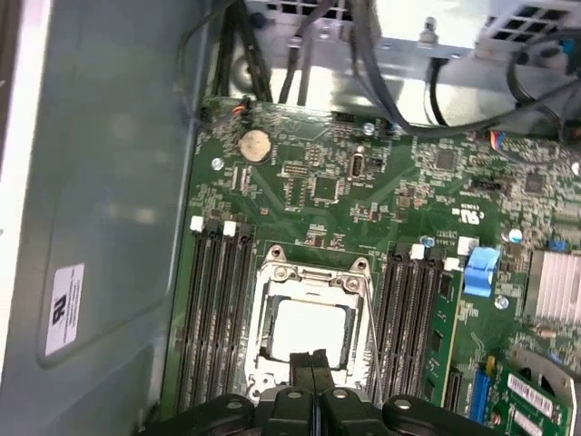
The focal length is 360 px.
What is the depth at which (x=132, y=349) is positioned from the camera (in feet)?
0.63

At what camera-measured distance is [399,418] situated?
0.331ft

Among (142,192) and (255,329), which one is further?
(255,329)

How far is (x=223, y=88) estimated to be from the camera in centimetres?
24.9

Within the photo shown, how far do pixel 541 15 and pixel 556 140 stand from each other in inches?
2.96

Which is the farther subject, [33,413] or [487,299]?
[487,299]

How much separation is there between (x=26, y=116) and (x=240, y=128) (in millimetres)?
156

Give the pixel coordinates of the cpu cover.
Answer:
(313,277)

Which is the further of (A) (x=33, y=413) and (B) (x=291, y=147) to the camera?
(B) (x=291, y=147)

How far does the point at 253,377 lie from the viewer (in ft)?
0.76

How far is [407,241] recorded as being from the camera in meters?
0.23

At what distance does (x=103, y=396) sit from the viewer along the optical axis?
0.17 metres

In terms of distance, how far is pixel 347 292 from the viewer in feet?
0.74

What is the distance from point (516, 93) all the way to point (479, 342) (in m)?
0.16

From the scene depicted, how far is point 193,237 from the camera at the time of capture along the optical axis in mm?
229

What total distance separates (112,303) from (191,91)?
132mm

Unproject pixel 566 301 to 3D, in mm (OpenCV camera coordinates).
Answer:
(170, 49, 218)

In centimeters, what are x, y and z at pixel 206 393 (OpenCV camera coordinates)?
(-5.4, 11.3, 23.5)
